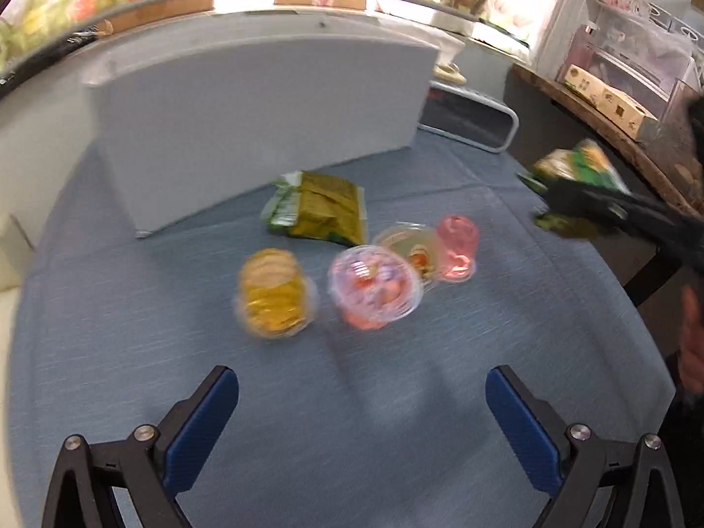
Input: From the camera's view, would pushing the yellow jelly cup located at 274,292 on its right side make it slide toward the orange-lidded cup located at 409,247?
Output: No
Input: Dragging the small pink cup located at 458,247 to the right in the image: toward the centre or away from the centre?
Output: Away from the centre
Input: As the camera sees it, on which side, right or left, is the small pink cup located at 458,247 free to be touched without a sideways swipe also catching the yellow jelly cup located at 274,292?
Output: Right
